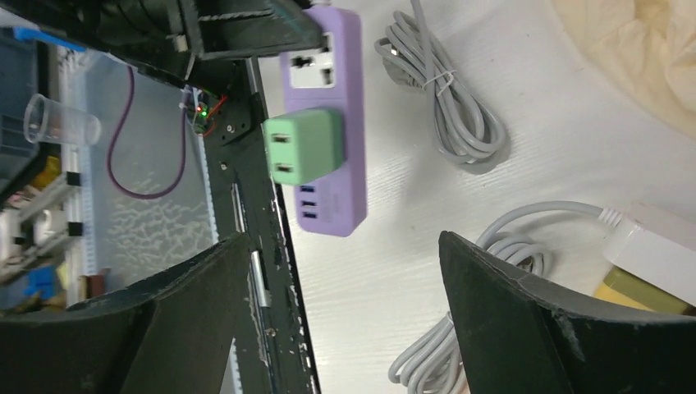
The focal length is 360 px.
Operator: The gripper needs to line up with the green USB plug; what side-to-side move does that take? A rough figure will do. Write numbers in words.
Robot: Left: twenty-two millimetres
Operator: In the direction the gripper is pointing, how far off is the green USB plug? A rough figure will do. Write numbers in words.
Robot: Seventy-one millimetres
